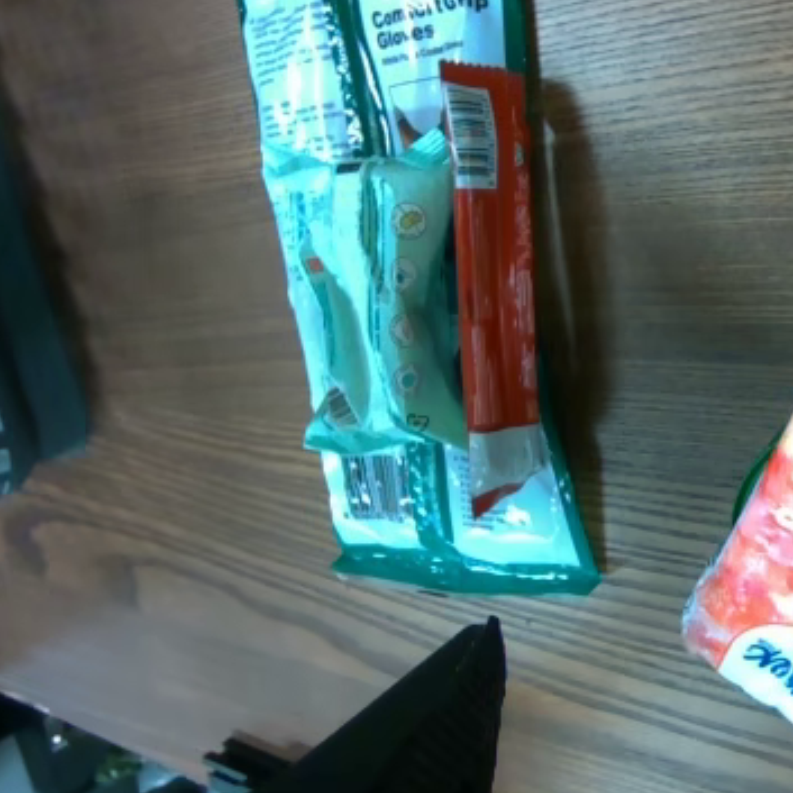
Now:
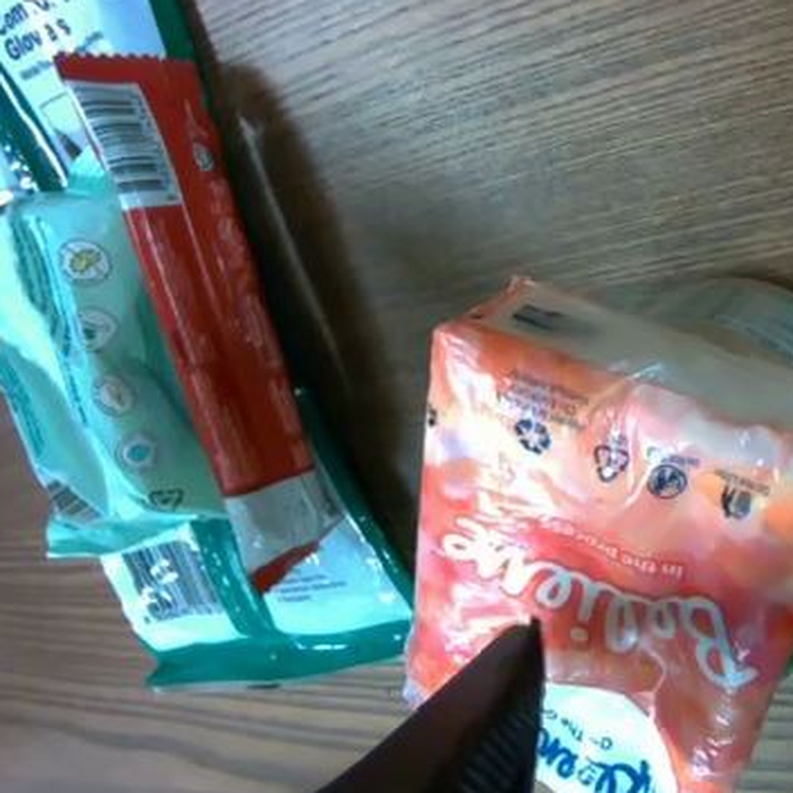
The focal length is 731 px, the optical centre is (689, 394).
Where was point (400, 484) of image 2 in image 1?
[596, 449]
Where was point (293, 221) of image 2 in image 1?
[566, 215]
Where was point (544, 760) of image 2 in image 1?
[789, 690]
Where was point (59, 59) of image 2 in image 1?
[440, 64]
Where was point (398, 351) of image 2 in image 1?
[626, 339]
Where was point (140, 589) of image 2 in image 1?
[348, 489]
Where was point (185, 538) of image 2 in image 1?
[396, 454]
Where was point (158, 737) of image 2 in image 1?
[307, 617]
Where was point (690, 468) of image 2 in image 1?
out of view
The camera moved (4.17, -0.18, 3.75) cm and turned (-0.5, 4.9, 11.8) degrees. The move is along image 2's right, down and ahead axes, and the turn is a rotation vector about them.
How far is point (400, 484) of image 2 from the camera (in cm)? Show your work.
In image 1: (596, 449)
Lens distortion: small
Without the rotation = (596, 449) rotated by (0.5, -4.9, -11.8) degrees = (545, 468)
Disparity in x = 545 - 400 = 145 px
Pixels from centre = 545 - 689 = -144 px
Depth = (focal length * move right - pixels from centre * move ahead) / disparity = (731 * 4.17 - (-144) * 3.75) / 145 = (3048.27 - (-540)) / 145 = 3588.27 / 145 = 24.7 cm
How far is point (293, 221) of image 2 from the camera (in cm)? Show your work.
In image 1: (566, 215)
Lens distortion: small
Without the rotation = (566, 215) rotated by (0.5, -4.9, -11.8) degrees = (465, 241)
Disparity in x = 465 - 293 = 172 px
Pixels from centre = 465 - 689 = -224 px
Depth = (focal length * move right - pixels from centre * move ahead) / disparity = (731 * 4.17 - (-224) * 3.75) / 172 = (3048.27 - (-840)) / 172 = 3888.27 / 172 = 22.6 cm
